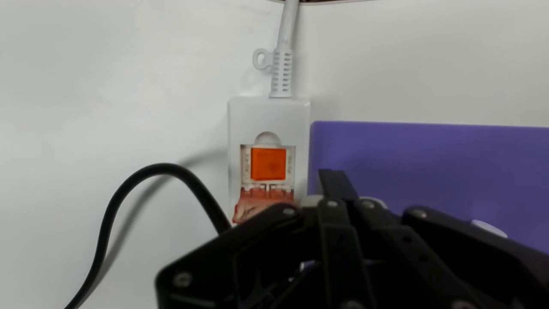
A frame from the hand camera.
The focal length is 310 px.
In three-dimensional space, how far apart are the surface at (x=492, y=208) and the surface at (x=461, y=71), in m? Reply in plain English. My estimate is 0.102 m.
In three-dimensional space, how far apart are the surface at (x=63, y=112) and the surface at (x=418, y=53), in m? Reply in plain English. My estimate is 0.255 m.
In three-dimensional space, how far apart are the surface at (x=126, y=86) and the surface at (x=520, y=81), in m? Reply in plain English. My estimate is 0.270 m.
